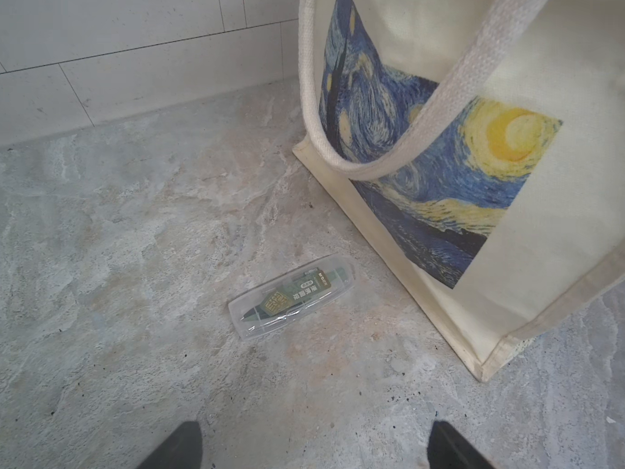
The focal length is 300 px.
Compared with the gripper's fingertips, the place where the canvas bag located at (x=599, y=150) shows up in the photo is higher.
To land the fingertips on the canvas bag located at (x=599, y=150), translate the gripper 132mm to the right, 66mm up and 85mm forward.
